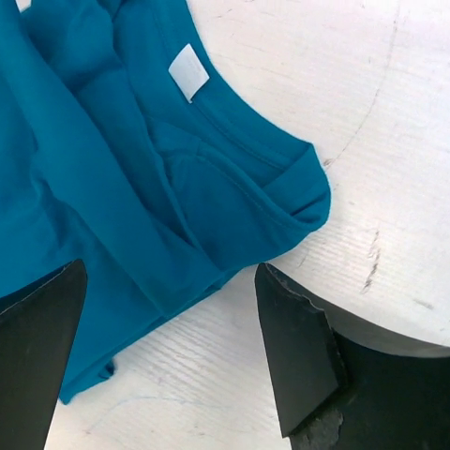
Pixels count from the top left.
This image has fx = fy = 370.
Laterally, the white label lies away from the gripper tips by 0.3 in to the right.
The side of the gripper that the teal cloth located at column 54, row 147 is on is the left.
